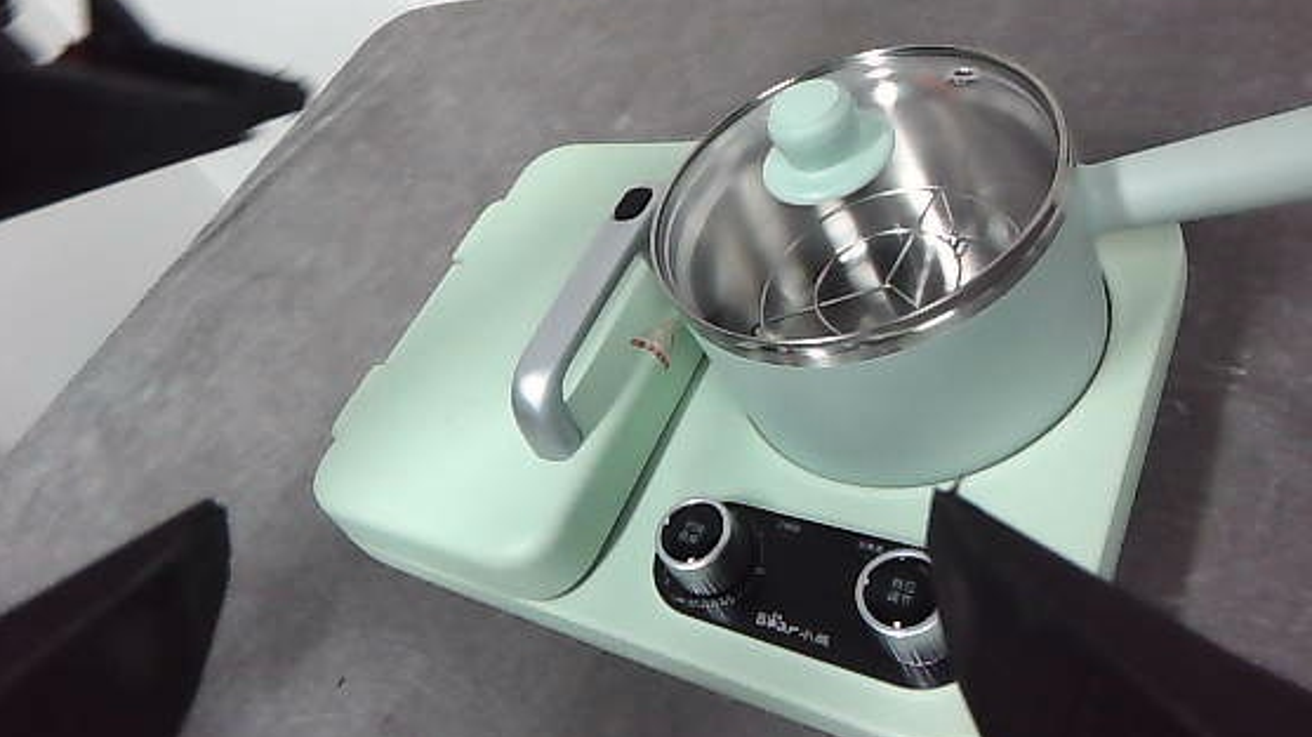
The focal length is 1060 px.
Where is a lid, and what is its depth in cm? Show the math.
Location: (879, 196)
Opposite edges: (675, 298), (1057, 107)
Size in the image = √((1057 - 675)² + (298 - 107)²) = 427 px
Actual size ≈ 15.1 cm
Distance = focal length × actual size / size in the image = 1060 × 15.1 / 427 = 37.5 cm
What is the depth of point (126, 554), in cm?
10.6
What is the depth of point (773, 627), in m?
0.39
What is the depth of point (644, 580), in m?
0.43
